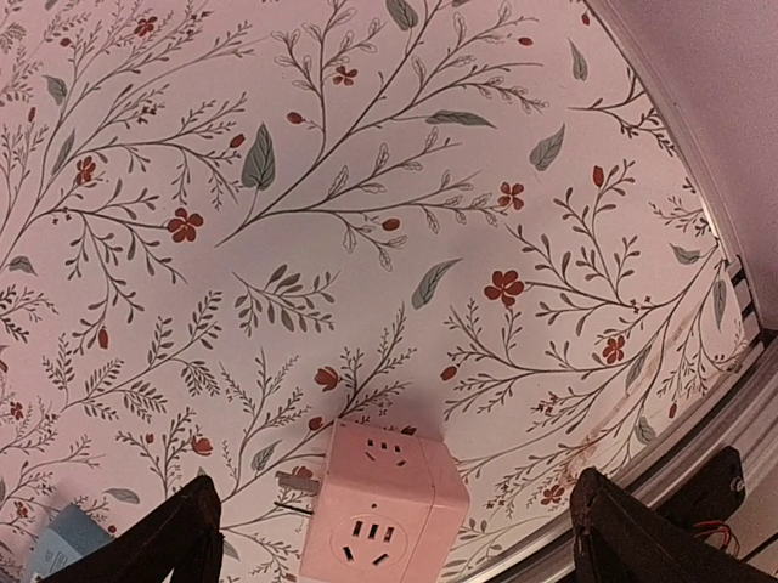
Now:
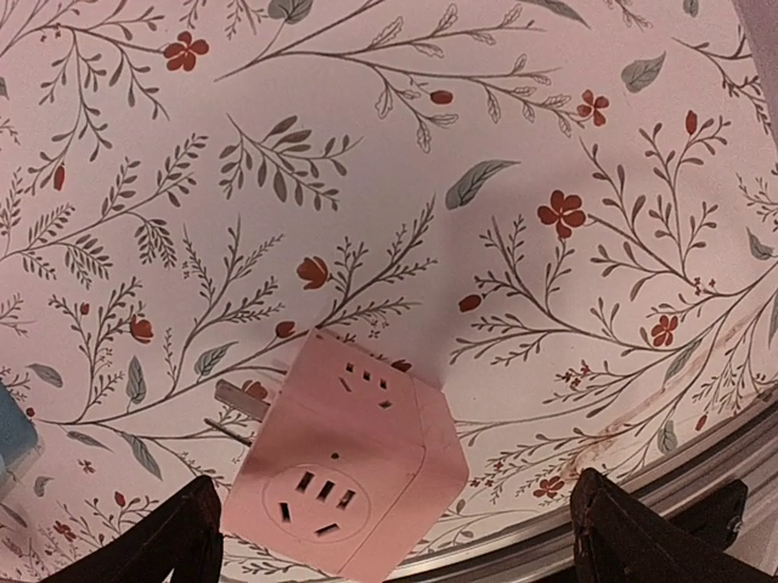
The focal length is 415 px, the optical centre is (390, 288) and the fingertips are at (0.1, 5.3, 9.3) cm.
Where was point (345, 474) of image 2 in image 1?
[384, 517]
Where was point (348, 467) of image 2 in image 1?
[384, 511]
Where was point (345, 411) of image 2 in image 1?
[374, 474]
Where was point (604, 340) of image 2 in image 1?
[563, 372]
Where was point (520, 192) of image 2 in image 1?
[468, 281]
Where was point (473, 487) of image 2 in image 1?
[489, 509]
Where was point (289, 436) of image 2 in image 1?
[339, 500]
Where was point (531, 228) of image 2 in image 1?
[482, 306]
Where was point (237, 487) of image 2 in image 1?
[310, 544]
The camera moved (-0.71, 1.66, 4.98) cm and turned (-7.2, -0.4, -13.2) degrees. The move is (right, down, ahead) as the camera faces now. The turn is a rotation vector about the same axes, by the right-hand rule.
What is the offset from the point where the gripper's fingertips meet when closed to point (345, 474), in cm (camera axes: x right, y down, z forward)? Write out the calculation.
Same point in image 1: (384, 517)
Lens distortion: too large to triangulate
Depth by eye ~ 10.3 cm
Right of the camera ~ -1.2 cm
Down from the camera ~ 5.0 cm
Offset = (right, down, depth) - fingertips = (-1.2, 5.0, 10.3) - (0.1, 5.3, 9.3) = (-1.3, -0.3, 1.0) cm
Is that point where the fingertips would close? maybe
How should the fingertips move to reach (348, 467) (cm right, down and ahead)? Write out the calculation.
Same point in image 1: (384, 511)
Lens distortion: too large to triangulate
Depth by eye ~ 10.2 cm
Right of the camera ~ -1.1 cm
Down from the camera ~ 4.7 cm
Offset = (right, down, depth) - fingertips = (-1.1, 4.7, 10.2) - (0.1, 5.3, 9.3) = (-1.2, -0.6, 0.9) cm
Is that point where the fingertips would close? maybe
